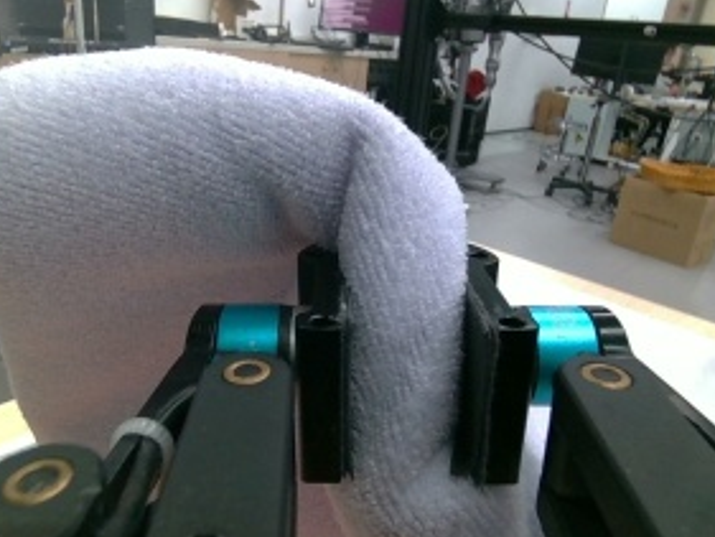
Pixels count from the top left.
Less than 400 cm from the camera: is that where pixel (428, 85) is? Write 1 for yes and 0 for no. 1
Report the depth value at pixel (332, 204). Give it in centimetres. 8.9 cm
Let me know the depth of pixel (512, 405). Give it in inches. 3.1 in
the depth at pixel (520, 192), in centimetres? 381.1 cm
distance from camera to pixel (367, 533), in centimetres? 8.5 cm
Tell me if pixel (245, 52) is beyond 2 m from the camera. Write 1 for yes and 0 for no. 1
